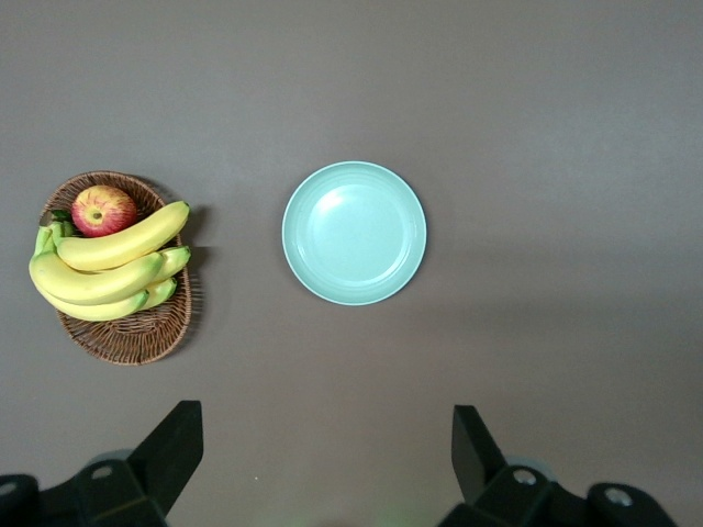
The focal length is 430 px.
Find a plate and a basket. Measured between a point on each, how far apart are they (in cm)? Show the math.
Plate: at (354, 233), depth ≈ 60.7 cm
Basket: at (132, 335), depth ≈ 63.6 cm
Offset across the image ≈ 36.6 cm
Depth offset = 63.6 - 60.7 = 2.9 cm
Distance = sqrt(offset across the image^2 + depth offset^2) = sqrt(36.6^2 + 2.9^2) = 36.7 cm
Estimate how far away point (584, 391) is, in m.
0.637
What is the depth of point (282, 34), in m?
0.570
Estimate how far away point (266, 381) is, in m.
0.652
